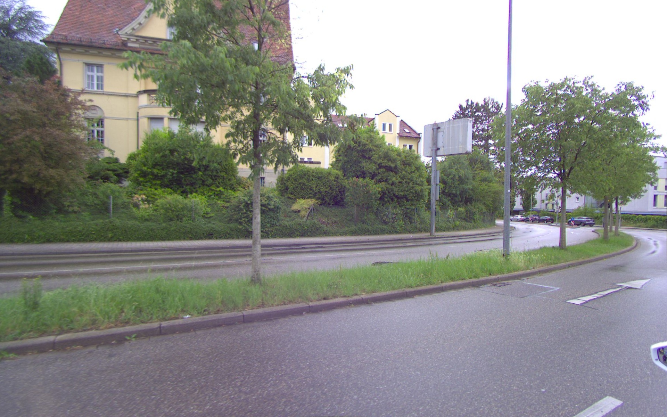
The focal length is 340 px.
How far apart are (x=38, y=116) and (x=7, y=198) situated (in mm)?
3128

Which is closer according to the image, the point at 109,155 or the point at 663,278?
the point at 663,278

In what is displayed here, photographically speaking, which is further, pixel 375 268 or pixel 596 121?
pixel 596 121

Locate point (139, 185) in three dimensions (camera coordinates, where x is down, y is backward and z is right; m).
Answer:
(-1.19, -16.29, -9.34)

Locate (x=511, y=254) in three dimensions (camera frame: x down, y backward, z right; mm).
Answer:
(1206, -9927, 5083)

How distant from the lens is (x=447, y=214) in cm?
2726

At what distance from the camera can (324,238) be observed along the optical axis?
16.2 meters

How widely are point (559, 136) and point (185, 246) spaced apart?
13.5 m

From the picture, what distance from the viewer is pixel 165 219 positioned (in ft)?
49.4

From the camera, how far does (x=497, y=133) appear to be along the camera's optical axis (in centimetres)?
1286

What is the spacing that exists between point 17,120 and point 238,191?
791cm

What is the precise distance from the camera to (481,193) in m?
33.8

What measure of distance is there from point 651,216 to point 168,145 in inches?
2707

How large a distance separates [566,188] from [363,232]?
10318mm

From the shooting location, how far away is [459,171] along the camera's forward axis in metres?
31.6

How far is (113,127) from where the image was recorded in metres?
21.6

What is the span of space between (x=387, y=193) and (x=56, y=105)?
17449 mm

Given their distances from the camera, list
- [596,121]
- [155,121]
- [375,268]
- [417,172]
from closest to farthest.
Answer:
[375,268], [596,121], [155,121], [417,172]

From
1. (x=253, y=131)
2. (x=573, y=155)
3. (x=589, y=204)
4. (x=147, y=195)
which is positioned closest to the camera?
(x=253, y=131)

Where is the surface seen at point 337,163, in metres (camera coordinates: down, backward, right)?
(-3.23, -24.40, 0.08)

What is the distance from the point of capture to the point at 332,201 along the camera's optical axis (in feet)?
72.3

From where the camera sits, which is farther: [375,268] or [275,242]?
[275,242]

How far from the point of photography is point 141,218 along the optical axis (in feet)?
48.1
